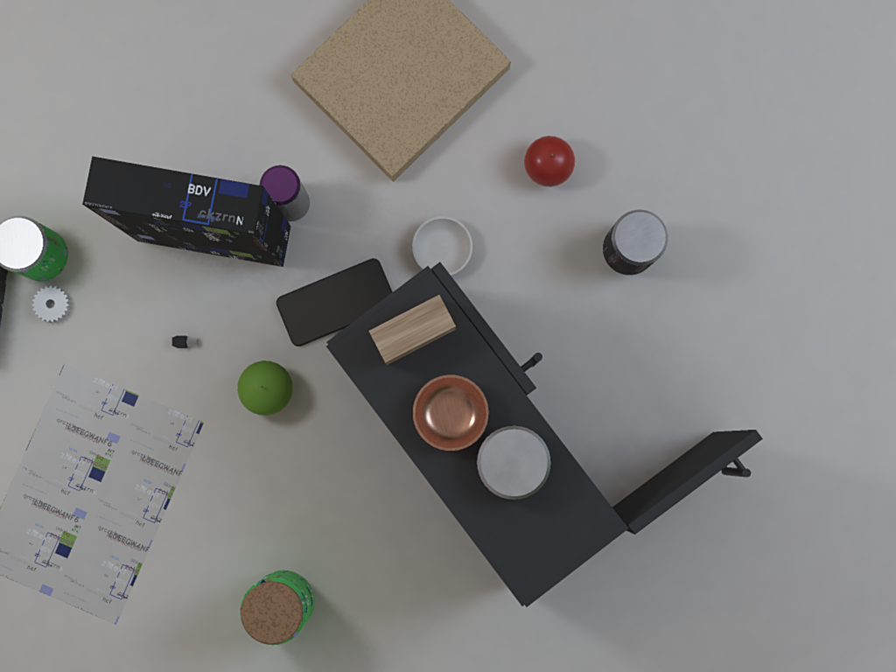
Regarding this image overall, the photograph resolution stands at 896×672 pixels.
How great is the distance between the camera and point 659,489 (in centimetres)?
168.1

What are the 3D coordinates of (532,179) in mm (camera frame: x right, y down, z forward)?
(116, -214, 1844)

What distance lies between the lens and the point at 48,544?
6.014 ft

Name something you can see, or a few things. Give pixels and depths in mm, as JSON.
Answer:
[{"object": "bowl", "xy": [451, 412], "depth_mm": 1589}, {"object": "jar", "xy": [277, 607], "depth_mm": 1695}]

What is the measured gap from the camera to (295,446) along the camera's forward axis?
6.054 ft

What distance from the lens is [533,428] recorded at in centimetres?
159.2

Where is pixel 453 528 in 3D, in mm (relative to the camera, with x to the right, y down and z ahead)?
(8, 263, 1837)

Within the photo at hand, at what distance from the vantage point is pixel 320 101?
184.4 centimetres

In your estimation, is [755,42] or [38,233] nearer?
[38,233]

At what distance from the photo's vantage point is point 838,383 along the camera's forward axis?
73.02 inches

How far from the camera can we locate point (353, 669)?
182.1 centimetres

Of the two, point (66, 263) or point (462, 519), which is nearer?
point (462, 519)

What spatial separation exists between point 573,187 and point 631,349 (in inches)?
9.42

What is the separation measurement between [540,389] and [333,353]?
14.55 inches

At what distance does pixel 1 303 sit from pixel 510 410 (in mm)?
747

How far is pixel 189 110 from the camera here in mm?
1883

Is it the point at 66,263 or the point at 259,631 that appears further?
the point at 66,263

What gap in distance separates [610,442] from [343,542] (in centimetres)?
39.0
